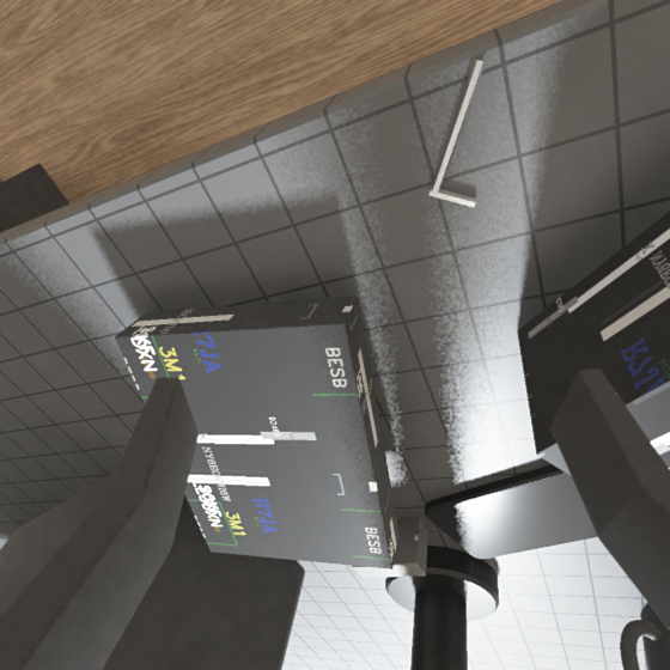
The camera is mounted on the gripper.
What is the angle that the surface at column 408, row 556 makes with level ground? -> About 89 deg
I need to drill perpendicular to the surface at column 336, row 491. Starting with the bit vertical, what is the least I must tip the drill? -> About 10 deg
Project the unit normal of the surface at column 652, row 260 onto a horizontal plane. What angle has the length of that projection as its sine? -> About 90 deg
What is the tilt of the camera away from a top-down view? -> About 41 deg
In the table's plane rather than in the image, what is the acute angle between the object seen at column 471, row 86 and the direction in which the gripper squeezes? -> About 78 deg
